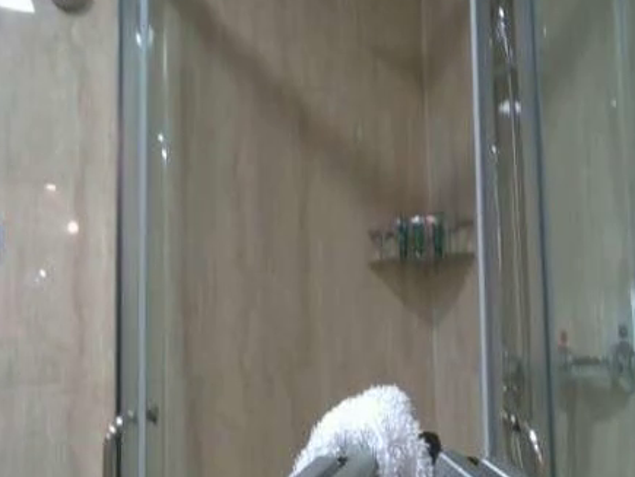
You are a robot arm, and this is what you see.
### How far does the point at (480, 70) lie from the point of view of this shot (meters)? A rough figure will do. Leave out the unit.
0.56

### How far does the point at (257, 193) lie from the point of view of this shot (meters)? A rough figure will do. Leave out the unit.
1.33

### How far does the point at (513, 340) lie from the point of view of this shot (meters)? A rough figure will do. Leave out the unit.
0.53

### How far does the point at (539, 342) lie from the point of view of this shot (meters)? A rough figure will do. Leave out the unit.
0.52

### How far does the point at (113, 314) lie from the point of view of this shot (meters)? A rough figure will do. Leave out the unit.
1.18

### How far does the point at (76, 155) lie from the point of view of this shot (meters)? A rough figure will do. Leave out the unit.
1.21

